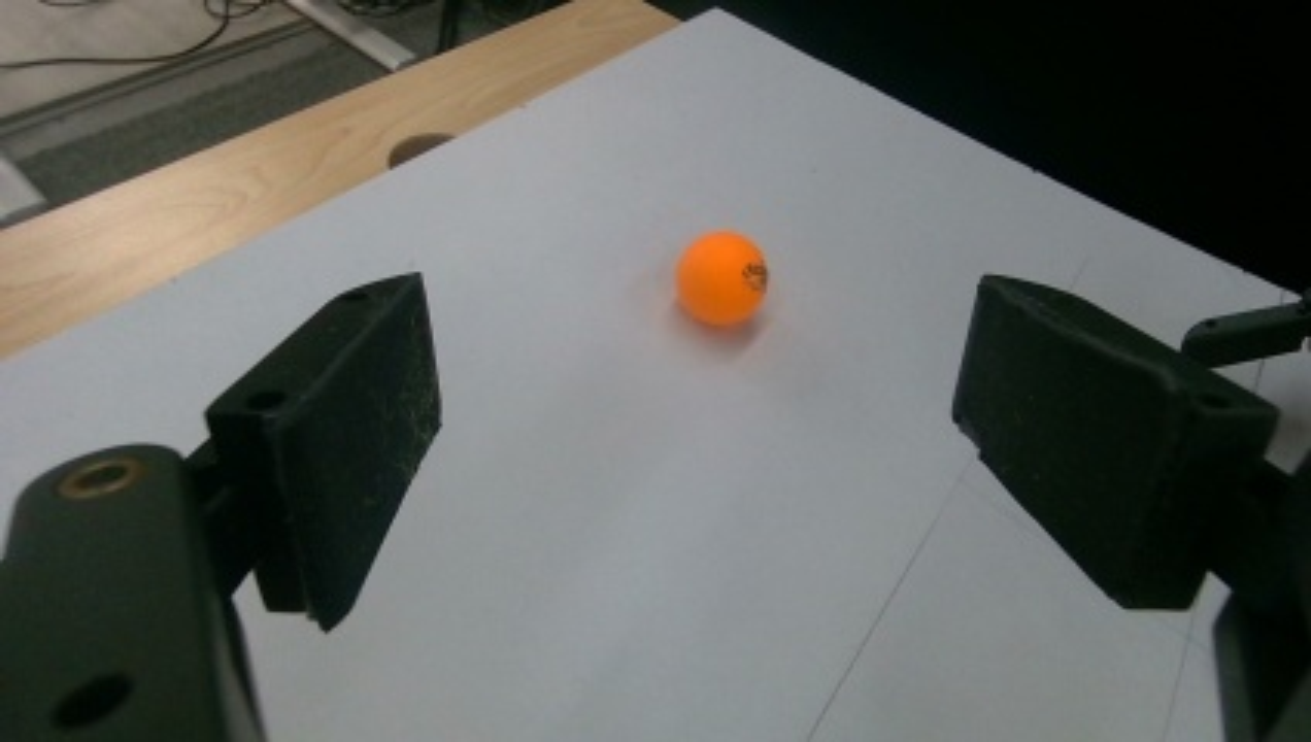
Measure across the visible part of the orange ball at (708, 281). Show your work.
Actual span ≈ 3.9 cm
Edge pixels: (675, 281), (768, 281)
Apparent span = 768 - 675 = 93 px
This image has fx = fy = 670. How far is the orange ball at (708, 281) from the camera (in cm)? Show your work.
Depth = focal length · actual span / apparent span = 670 · 3.9 / 93 = 28.1 cm
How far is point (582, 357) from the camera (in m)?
0.28
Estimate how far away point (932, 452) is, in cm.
27.7
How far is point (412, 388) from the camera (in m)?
0.09
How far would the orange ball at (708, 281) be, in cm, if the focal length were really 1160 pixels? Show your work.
Depth = focal length · actual span / apparent span = 1160 · 3.9 / 93 = 48.6 cm
